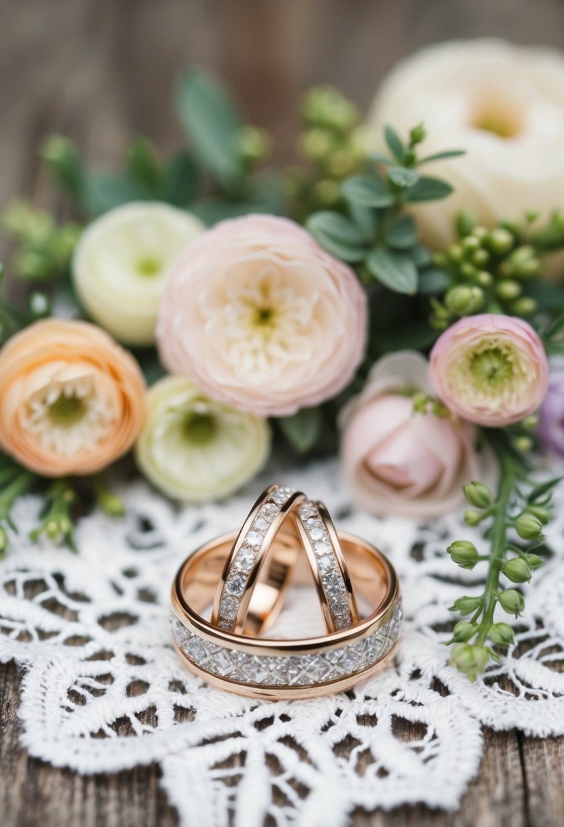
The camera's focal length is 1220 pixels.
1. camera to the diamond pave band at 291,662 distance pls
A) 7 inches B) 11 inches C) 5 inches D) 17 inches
C
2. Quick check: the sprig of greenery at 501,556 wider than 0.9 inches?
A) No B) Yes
A
